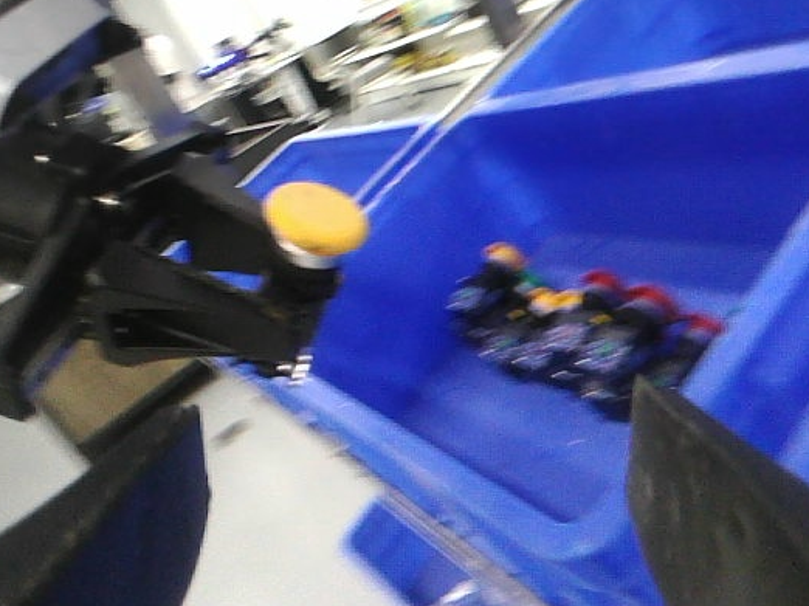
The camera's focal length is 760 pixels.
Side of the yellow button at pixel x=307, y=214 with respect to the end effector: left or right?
left
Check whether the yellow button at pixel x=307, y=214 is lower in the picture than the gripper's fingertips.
no
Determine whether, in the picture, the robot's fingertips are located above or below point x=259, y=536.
above
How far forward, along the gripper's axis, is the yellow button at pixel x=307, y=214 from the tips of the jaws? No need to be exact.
about 0.16 m
